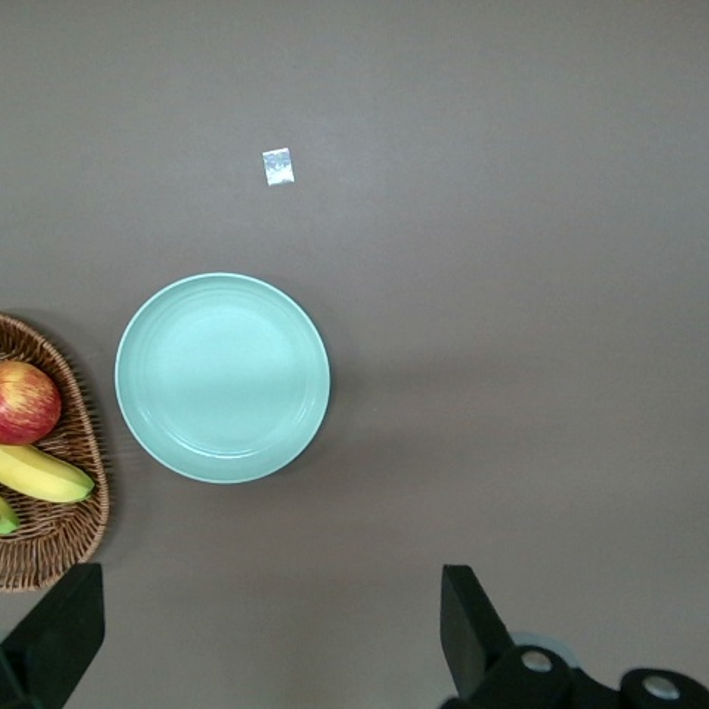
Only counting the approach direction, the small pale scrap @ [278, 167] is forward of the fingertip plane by 37 centimetres.
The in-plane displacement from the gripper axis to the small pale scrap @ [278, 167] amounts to 2 centimetres left and 20 centimetres up.
